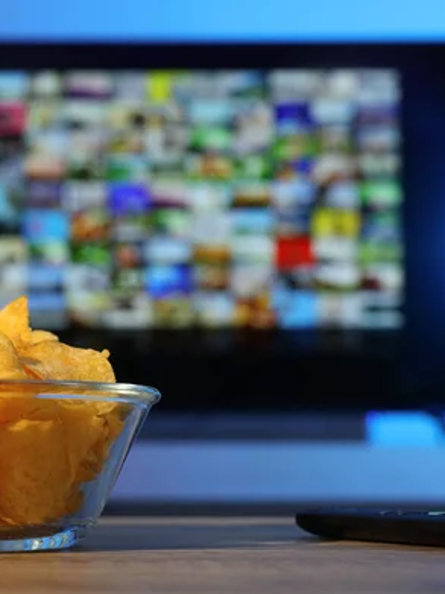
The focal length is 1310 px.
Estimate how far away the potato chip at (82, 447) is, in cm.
67.2
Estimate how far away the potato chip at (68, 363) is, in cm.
74.3
